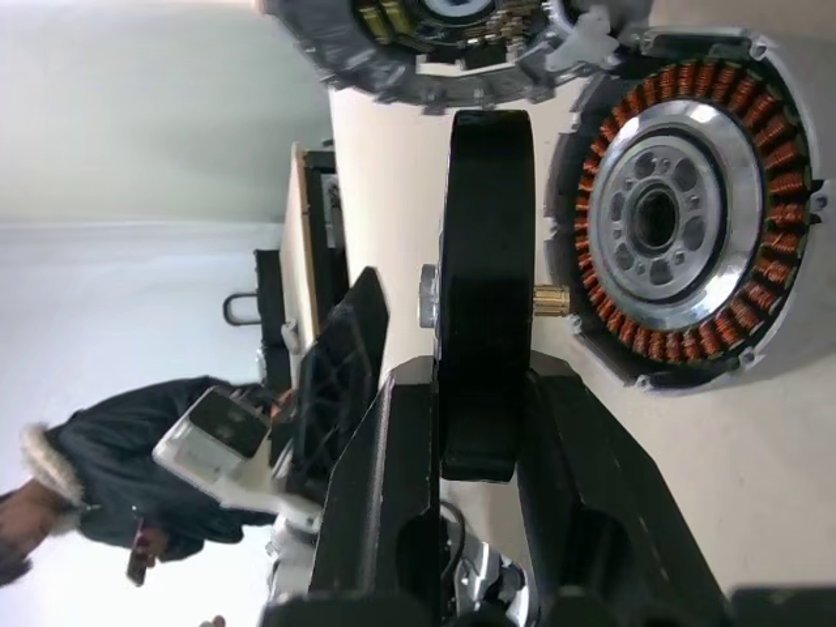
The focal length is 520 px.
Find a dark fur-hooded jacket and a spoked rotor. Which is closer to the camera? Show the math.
Dark fur-hooded jacket: at (79, 485), depth ~ 100.9 cm
Spoked rotor: at (486, 294), depth ~ 8.2 cm
Compare the depths: 8.2 < 100.9
Closer: spoked rotor
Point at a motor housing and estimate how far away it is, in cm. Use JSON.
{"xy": [673, 216], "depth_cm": 14.2}
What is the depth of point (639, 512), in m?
0.060
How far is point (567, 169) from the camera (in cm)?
17.2
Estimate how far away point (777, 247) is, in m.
0.116
